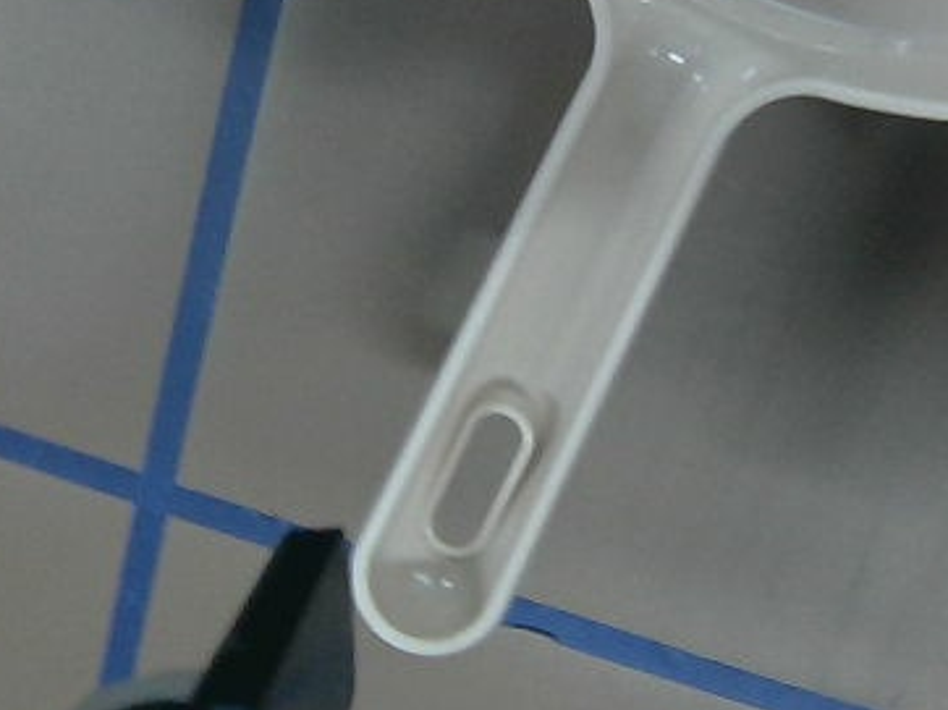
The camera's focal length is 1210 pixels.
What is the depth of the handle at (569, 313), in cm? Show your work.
True size ≈ 16.0 cm
Endpoints: (415, 651), (704, 20)
Apparent size = √((704 − 415)² + (651 − 20)²) = 694 px
Depth = focal length × true size / apparent size = 1210 × 16.0 / 694 = 27.9 cm
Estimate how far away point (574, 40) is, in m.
0.301
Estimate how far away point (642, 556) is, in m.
0.317
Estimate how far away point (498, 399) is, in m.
0.288
